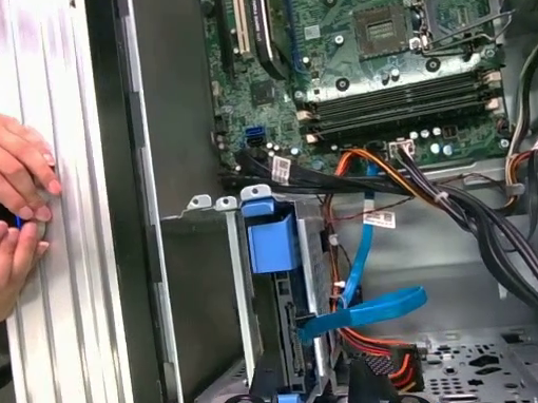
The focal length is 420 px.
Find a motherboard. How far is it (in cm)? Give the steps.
Location: (339, 52)
Endpoints: (209, 63), (502, 63)
Size in pixels = 502 - 209 = 293 px
Real size ~ 25.4 cm
Distance = focal length * real size / size in pixels = 420 * 25.4 / 293 = 36.4 cm
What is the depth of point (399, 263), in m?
0.368
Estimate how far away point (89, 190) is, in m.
0.447
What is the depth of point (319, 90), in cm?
36.6
